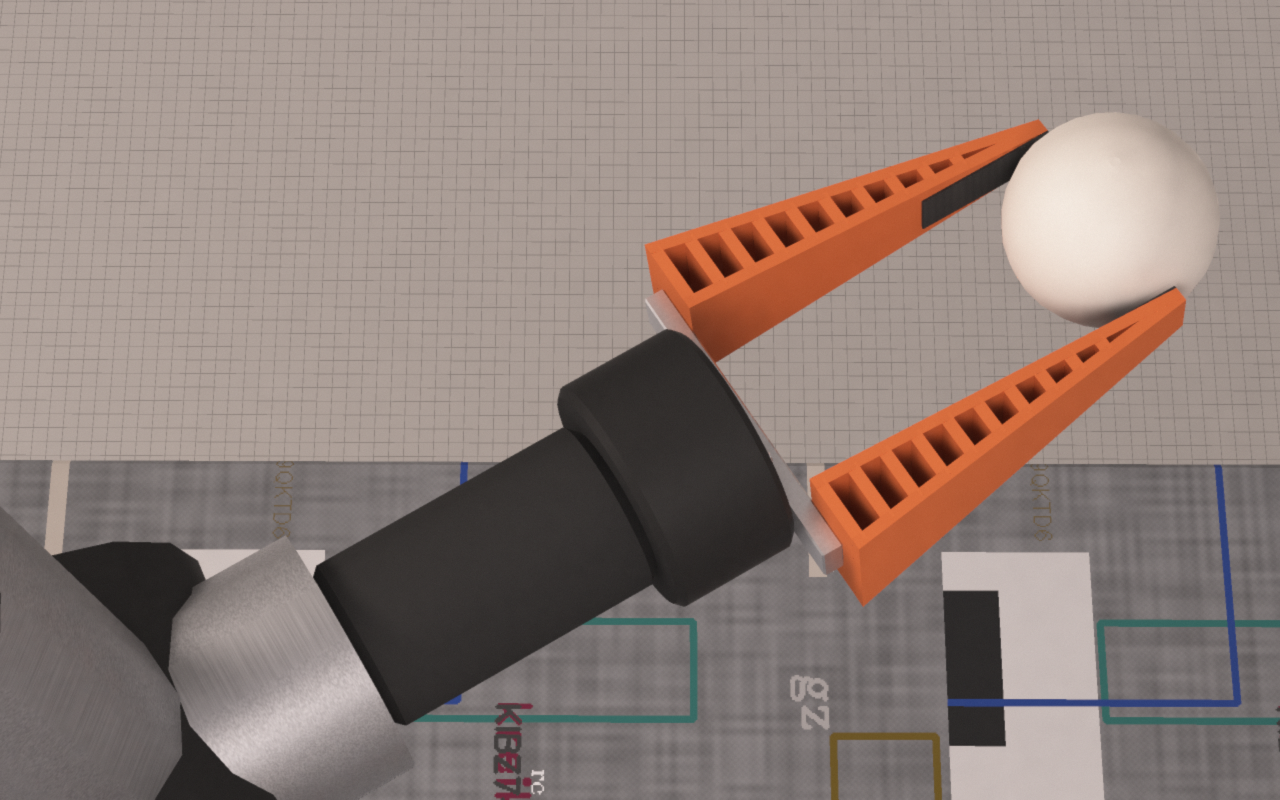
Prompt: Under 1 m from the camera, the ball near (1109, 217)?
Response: Yep.

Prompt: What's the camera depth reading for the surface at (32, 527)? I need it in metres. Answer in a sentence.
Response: It's 0.991 m away.

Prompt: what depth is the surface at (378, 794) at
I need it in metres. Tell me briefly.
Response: 0.955 m.

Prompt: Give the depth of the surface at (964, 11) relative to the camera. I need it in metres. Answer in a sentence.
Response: That's 1.783 m.

